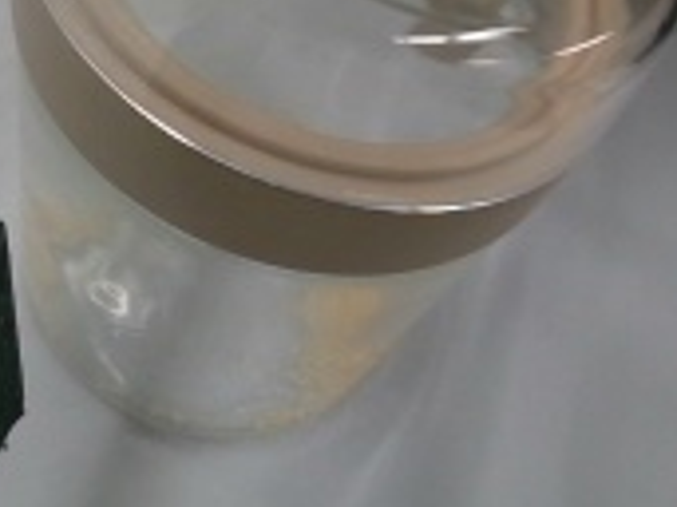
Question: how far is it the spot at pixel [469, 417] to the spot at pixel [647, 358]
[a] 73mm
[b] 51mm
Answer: b

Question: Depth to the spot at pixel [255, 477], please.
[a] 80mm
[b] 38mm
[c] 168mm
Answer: c

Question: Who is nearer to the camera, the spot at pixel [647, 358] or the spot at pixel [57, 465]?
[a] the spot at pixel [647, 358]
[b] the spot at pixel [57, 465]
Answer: b

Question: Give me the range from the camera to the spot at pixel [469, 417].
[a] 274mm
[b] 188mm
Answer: b

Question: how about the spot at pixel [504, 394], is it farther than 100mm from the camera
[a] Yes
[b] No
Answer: a

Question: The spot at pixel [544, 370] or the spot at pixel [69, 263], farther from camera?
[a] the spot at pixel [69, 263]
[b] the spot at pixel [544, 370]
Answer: b

